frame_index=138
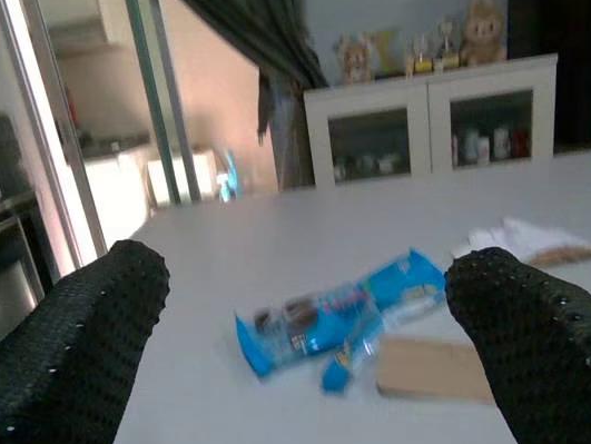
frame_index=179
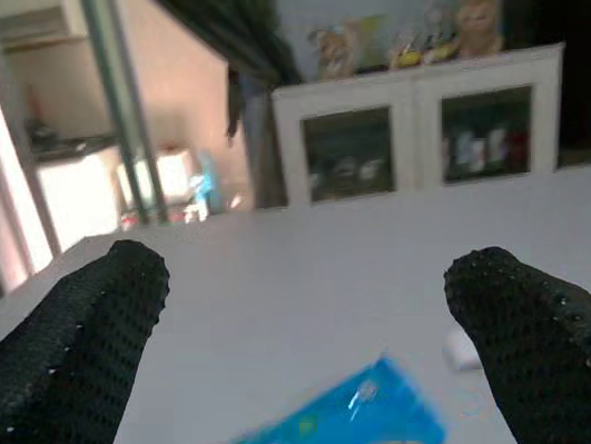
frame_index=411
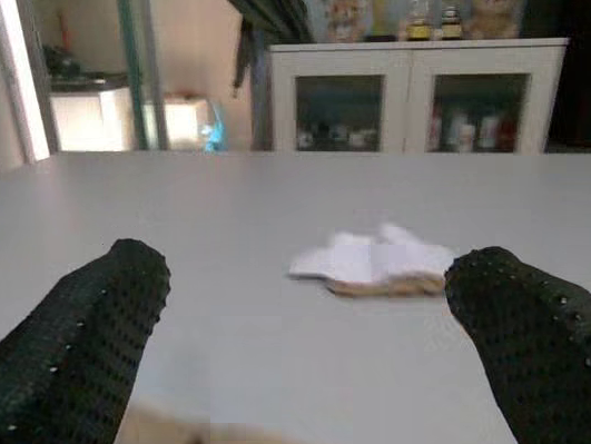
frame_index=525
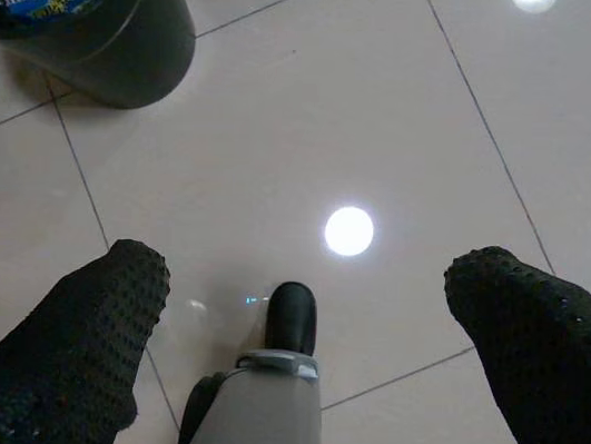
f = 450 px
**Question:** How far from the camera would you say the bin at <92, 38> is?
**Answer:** 0.441 m.

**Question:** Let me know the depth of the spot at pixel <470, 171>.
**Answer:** 0.635 m.

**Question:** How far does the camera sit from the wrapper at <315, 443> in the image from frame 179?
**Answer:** 0.245 m.

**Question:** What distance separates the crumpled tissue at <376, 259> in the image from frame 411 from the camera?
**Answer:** 0.351 m.

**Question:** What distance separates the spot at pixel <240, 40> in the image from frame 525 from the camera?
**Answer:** 0.655 m.

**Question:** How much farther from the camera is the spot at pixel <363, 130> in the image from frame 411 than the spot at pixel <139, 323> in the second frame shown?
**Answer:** 1.126 m.

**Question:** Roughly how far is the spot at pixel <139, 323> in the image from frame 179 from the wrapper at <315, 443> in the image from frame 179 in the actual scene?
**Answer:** 0.190 m.

